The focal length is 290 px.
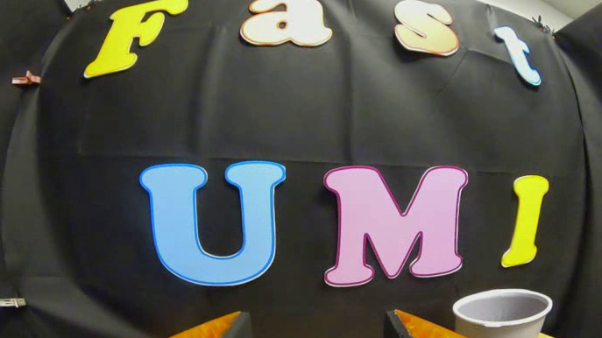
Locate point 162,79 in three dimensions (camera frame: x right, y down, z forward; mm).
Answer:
(-308, -231, 543)

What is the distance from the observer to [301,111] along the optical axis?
54.5 cm

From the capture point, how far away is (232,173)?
0.528 m

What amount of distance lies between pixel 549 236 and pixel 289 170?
30.23 inches

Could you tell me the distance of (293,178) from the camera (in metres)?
0.536

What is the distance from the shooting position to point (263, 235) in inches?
20.55

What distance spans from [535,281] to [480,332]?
421mm

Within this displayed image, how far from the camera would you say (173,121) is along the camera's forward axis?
53.2 centimetres

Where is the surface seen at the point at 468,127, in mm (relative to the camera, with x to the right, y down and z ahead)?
(384, -117, 561)

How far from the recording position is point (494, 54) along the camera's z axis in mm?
578

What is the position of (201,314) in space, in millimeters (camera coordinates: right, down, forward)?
(-225, 360, 514)

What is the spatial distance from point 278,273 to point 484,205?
49.7cm

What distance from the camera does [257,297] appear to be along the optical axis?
0.527m

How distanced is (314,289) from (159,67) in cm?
65.1

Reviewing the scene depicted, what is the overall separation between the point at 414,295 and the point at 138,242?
0.626 metres

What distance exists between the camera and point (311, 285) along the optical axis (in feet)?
1.744

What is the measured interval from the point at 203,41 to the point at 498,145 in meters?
0.745

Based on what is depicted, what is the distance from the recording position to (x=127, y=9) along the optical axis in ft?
1.862
